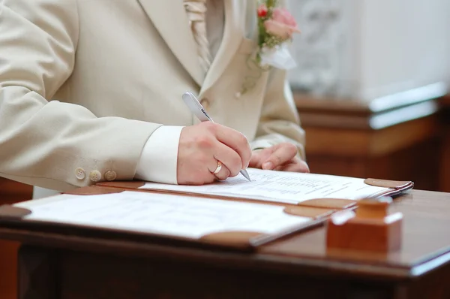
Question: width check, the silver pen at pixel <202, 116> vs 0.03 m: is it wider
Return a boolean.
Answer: false

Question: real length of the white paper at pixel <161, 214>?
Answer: roughly 0.32 m

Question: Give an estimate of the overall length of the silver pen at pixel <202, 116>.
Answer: roughly 0.14 m

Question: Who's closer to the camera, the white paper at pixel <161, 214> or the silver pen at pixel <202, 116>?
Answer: the white paper

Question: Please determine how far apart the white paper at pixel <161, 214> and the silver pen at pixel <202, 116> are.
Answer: roughly 0.30 m

